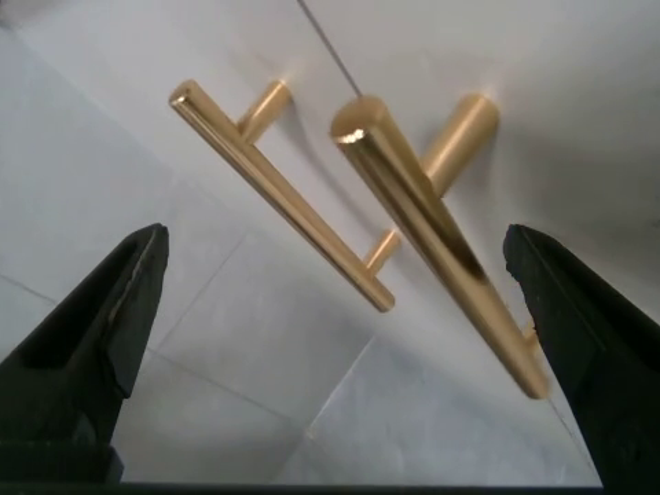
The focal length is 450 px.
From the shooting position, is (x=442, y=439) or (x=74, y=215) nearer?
(x=74, y=215)

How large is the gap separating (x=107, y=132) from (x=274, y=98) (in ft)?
1.206

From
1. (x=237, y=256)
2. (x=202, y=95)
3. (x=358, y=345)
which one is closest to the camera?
(x=202, y=95)

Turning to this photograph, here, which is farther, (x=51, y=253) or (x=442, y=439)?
(x=442, y=439)

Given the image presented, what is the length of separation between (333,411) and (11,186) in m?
0.658

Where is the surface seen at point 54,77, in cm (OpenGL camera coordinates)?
(-25.8, 15.9, -40.3)

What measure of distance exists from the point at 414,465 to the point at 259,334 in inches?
12.95

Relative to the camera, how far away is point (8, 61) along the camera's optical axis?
380mm

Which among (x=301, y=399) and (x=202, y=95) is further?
(x=301, y=399)

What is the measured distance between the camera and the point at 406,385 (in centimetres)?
79.6

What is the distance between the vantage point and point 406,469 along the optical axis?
2.400 feet

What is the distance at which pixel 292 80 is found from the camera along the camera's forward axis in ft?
0.488

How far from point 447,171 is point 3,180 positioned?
455mm

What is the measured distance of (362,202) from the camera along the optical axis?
0.209m

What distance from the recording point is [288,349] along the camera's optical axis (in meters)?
0.740

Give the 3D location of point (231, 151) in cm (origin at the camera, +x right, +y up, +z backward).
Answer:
(-3.3, 3.2, -14.7)

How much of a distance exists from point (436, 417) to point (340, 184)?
25.08 inches

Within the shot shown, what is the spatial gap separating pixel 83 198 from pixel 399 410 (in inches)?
23.68

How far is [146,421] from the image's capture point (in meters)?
0.632

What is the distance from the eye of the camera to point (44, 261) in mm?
460

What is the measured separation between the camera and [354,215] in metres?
0.227

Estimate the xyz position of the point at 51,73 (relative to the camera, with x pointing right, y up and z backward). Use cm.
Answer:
(-25.9, 16.2, -40.0)

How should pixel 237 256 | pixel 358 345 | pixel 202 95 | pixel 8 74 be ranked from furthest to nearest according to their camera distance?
pixel 358 345
pixel 237 256
pixel 8 74
pixel 202 95
